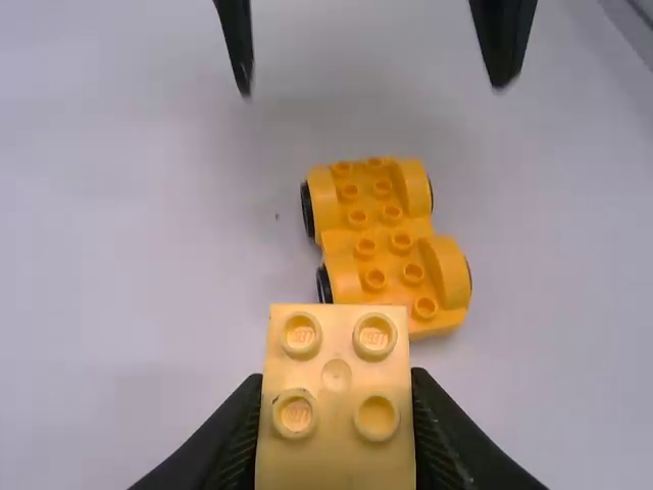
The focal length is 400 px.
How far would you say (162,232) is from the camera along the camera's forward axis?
20.0 cm

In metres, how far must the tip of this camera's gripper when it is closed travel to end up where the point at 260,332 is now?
0.084

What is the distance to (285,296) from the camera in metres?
0.182

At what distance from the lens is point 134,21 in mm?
308

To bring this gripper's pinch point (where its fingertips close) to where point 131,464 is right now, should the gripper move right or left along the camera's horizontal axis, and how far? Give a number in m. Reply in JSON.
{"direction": "left", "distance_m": 0.075}

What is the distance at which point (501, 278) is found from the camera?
0.190m

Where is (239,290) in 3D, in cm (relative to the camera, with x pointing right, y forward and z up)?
(-4.4, 18.3, -1.9)

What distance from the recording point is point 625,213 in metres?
0.215

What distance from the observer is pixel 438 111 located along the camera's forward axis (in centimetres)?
25.7

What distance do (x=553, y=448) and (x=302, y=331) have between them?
12.2 centimetres

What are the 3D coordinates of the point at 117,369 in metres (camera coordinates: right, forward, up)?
(-0.089, 0.162, -0.049)

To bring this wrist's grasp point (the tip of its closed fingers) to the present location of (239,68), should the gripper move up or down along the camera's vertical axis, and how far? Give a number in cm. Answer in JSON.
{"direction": "up", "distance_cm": 9.5}

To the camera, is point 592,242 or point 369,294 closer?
point 369,294

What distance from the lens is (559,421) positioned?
155 mm

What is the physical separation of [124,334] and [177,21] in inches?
10.19

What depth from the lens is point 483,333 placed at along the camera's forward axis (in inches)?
6.87

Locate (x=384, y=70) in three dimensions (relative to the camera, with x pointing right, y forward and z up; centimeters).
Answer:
(3.4, 28.0, 12.6)

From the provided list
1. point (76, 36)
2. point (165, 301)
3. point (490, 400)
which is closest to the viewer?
point (490, 400)

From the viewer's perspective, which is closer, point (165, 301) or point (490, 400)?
point (490, 400)

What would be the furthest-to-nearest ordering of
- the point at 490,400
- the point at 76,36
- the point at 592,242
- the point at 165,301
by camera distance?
the point at 76,36 → the point at 592,242 → the point at 165,301 → the point at 490,400

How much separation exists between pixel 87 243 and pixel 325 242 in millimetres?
120

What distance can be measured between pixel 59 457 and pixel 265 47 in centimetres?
27.4

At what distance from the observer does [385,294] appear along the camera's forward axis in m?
0.161

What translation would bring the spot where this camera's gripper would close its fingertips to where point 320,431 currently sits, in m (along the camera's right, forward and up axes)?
(-0.003, -0.014, -0.003)

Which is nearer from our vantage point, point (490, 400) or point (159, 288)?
point (490, 400)

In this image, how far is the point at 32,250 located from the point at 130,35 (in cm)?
19.4

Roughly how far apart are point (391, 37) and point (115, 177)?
0.224 m
